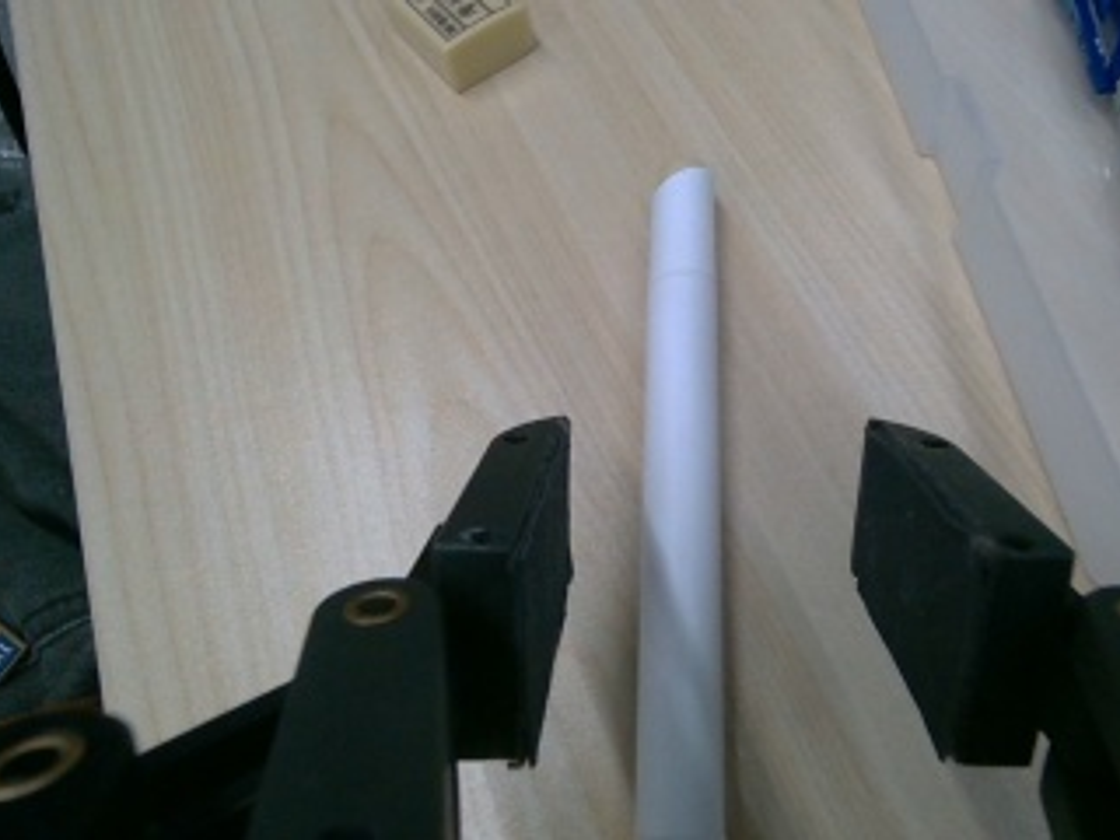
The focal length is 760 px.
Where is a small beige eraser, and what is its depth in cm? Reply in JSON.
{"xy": [467, 36], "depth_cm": 17.0}
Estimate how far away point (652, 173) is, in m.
0.165
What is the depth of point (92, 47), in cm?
19.6
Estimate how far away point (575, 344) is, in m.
0.148
